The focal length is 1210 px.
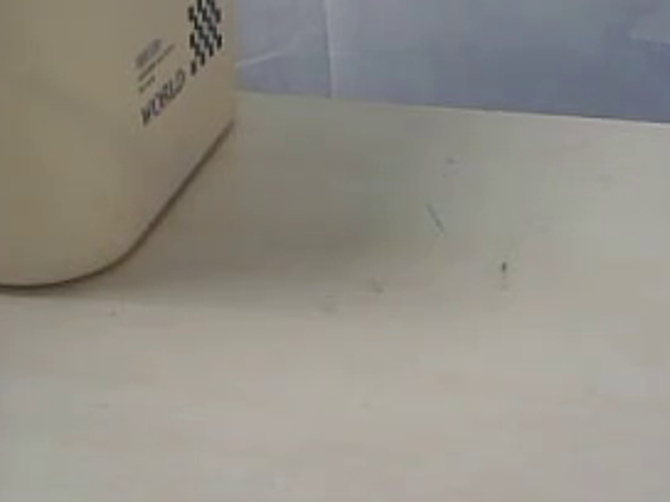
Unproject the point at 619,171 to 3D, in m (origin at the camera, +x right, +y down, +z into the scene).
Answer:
(0.143, -0.041, 0.605)

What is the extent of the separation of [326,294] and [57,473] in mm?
142

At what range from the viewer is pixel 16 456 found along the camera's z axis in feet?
1.411

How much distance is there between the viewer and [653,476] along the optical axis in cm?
40.1

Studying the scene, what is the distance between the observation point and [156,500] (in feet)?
1.330

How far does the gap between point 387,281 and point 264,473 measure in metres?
0.132

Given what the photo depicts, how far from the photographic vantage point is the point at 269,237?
56.1 cm

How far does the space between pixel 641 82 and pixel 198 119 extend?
1.009 ft

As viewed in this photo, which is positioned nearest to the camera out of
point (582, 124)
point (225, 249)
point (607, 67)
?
point (225, 249)

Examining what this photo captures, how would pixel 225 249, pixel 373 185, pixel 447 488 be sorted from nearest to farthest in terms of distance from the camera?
pixel 447 488 → pixel 225 249 → pixel 373 185

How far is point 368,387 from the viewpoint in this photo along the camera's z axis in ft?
1.492

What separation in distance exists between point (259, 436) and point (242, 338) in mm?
64

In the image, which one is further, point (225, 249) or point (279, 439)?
point (225, 249)

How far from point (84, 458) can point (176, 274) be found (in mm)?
125

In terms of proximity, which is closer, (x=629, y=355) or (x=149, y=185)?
(x=629, y=355)

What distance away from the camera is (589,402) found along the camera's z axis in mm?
439

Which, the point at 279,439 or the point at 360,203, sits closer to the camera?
the point at 279,439

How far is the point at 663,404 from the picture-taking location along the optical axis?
0.435 m

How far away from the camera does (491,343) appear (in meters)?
0.476

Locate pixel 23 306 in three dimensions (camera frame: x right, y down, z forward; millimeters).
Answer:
(-128, 23, 517)

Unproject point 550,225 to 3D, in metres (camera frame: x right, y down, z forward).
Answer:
(0.100, -0.012, 0.557)

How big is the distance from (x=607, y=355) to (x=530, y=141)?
0.659ft

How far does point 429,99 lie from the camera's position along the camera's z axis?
82.6 centimetres
